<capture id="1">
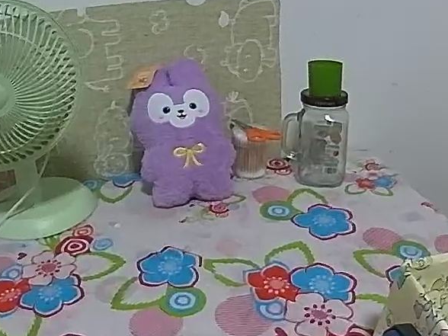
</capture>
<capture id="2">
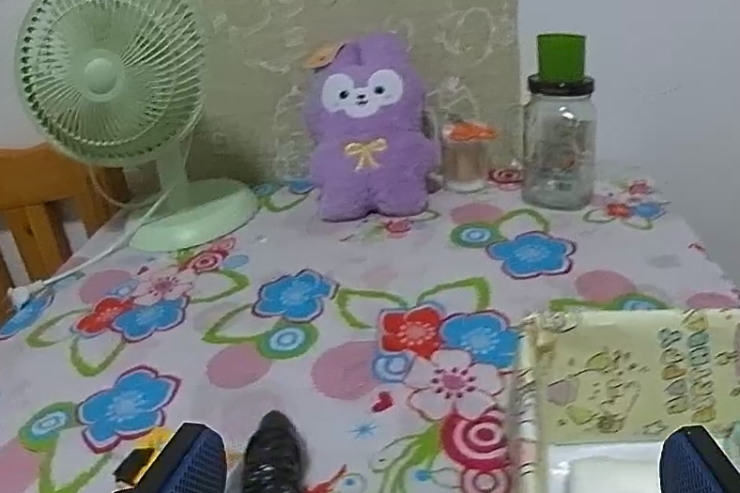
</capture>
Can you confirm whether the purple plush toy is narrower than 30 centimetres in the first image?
Yep
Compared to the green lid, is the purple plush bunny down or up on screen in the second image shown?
down
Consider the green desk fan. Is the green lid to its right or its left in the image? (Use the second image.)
right
